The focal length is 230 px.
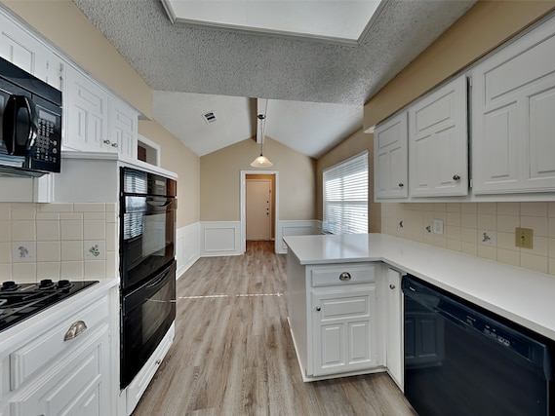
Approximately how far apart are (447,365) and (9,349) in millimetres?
1666

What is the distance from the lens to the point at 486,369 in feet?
2.89

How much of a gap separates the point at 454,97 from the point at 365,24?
0.70m

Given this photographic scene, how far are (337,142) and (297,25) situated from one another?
3.00 m

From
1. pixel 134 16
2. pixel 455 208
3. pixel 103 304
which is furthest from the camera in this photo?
pixel 455 208

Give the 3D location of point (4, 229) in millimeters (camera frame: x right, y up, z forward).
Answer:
(-1310, -104, 1103)

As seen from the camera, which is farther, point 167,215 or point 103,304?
point 167,215

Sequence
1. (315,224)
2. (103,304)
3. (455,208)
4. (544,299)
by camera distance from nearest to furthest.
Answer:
(544,299) → (103,304) → (455,208) → (315,224)

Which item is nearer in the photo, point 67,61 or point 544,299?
point 544,299

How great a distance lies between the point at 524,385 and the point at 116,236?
1.78 metres

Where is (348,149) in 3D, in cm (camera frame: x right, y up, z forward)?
(120, 98, 382)

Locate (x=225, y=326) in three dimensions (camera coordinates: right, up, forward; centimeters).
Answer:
(-53, -122, 234)

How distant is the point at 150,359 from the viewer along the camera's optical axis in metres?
1.55

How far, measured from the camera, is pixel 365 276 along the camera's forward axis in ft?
5.08

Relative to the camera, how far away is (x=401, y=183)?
1.83m

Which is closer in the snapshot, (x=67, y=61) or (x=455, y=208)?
(x=67, y=61)

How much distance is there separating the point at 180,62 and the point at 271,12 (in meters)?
0.80

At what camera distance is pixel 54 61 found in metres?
1.19

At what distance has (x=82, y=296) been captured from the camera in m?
0.98

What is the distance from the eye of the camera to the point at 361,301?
154cm

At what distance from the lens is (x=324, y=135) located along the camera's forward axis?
4159 mm

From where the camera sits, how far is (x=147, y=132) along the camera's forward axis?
2933 mm

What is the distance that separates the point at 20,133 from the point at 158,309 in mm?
1296
